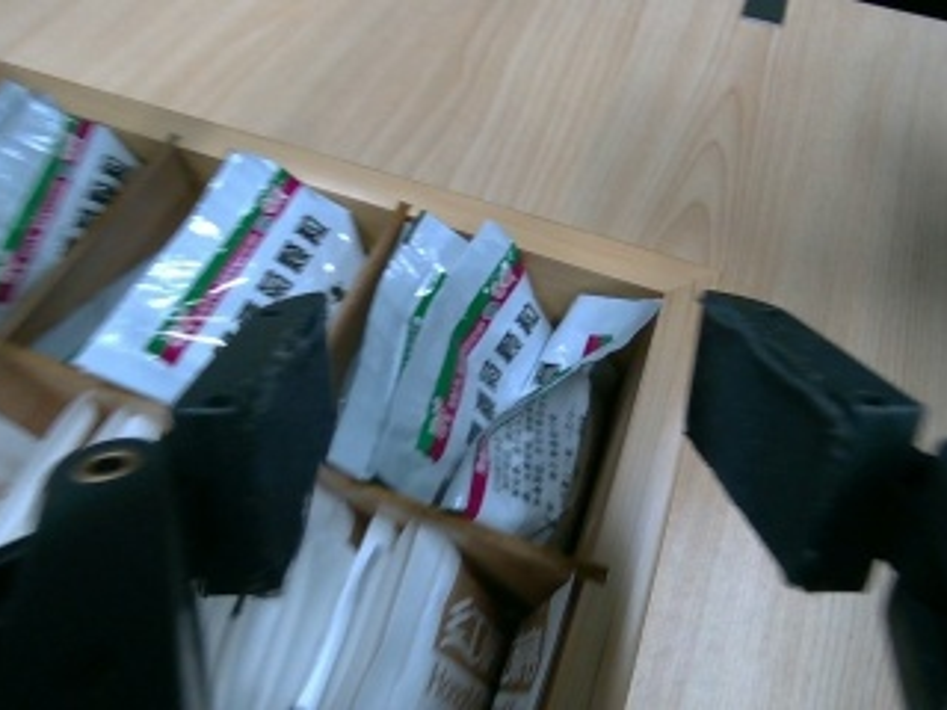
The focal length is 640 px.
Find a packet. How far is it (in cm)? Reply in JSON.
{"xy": [264, 247], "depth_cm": 15.7}
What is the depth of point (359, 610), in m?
0.12
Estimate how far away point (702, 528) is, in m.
0.20
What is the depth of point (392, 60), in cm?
31.2
